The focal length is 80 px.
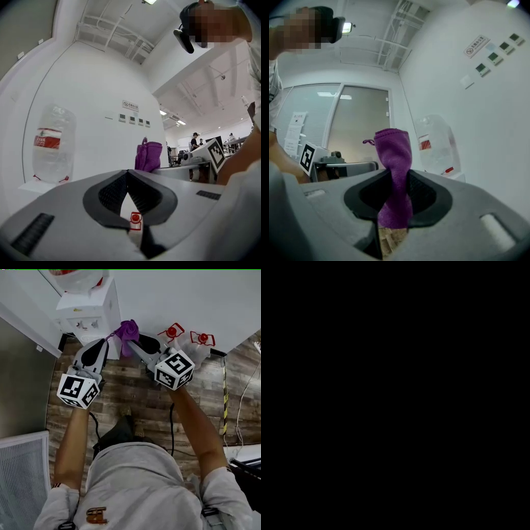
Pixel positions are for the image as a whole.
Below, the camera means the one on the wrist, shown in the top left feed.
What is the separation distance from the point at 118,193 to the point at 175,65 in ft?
5.608

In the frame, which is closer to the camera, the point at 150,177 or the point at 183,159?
the point at 150,177

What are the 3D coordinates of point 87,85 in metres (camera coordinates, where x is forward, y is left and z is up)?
(0.757, 0.505, 0.539)

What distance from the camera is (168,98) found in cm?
324.5

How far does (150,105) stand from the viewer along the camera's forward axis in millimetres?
1280

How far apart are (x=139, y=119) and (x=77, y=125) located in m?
0.743

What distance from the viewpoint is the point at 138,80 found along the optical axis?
1367 millimetres

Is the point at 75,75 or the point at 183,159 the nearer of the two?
the point at 183,159

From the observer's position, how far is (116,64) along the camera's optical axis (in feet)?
3.935

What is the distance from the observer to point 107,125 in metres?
0.760

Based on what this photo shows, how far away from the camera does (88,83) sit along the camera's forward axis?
0.765 m

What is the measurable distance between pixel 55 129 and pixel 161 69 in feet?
6.204

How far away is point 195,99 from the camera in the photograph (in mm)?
3134

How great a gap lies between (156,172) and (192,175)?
7.1 cm

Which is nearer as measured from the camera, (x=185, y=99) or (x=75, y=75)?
(x=75, y=75)

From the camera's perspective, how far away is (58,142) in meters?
0.302

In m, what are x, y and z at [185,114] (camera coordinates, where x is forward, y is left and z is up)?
(4.352, -3.579, 1.037)
